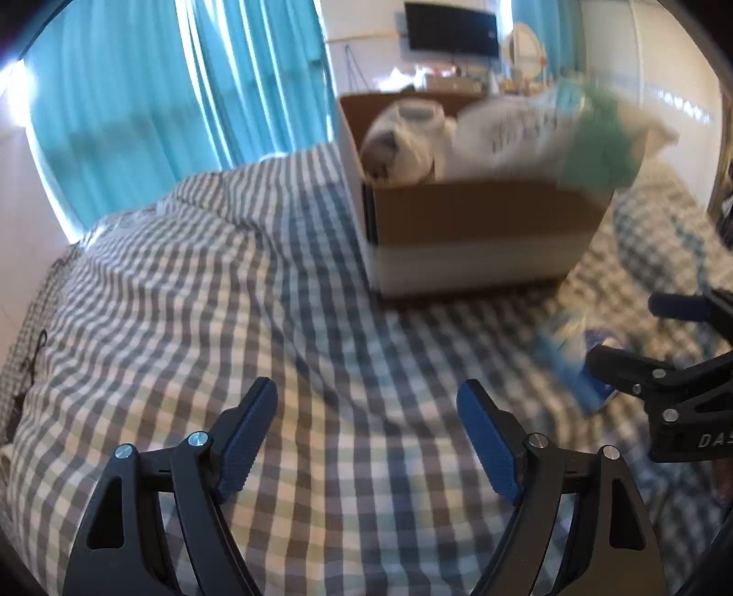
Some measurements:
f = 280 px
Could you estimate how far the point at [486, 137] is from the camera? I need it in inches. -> 4.0 in.
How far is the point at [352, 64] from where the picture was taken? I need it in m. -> 1.410 m.
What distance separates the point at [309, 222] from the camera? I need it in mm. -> 287 mm.
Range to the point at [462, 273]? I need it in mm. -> 182 mm.
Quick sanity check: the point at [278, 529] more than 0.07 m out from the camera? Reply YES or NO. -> YES.
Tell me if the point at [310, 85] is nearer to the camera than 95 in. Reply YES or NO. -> YES.
